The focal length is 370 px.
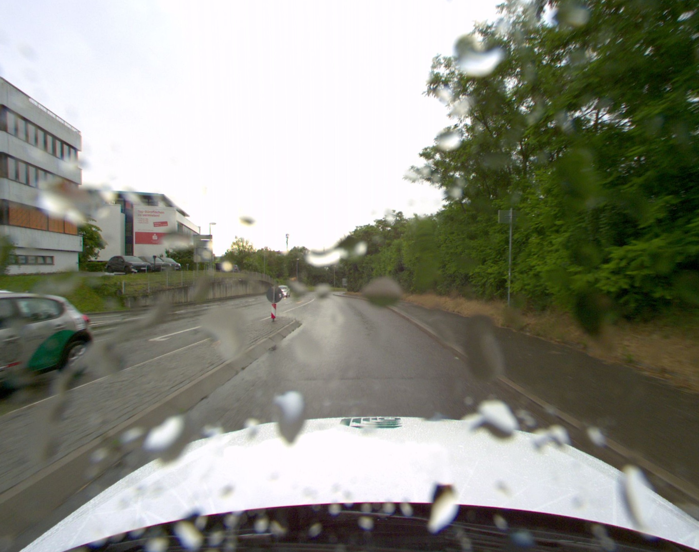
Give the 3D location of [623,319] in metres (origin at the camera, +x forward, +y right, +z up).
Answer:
(7.28, 5.54, -0.88)

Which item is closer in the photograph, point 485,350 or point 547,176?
point 485,350

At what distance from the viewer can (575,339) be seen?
7.53m

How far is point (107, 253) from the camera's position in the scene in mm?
57745

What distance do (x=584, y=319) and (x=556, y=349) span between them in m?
1.61

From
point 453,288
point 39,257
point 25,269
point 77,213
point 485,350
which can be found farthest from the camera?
point 77,213

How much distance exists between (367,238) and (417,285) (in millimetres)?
33295

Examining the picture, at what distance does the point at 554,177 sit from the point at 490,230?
5784 millimetres

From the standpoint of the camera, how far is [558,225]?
928 cm

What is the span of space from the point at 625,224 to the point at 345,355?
621 centimetres

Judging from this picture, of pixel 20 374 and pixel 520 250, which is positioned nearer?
pixel 20 374

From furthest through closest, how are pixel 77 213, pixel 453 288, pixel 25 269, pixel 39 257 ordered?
pixel 77 213 → pixel 39 257 → pixel 25 269 → pixel 453 288

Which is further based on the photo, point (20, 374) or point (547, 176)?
point (547, 176)

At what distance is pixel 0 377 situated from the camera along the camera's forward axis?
17.1ft

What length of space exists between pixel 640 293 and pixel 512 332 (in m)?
3.19

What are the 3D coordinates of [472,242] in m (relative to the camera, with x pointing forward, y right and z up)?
(16.05, 5.43, 1.44)

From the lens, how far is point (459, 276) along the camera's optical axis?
1758 cm

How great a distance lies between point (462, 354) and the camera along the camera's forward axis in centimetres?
708

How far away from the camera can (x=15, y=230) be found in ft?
91.1

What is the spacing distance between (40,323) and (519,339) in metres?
9.03

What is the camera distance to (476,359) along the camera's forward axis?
6.34 m

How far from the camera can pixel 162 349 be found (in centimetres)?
877

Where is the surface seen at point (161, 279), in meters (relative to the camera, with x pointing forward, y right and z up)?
(31.44, -15.44, -0.26)
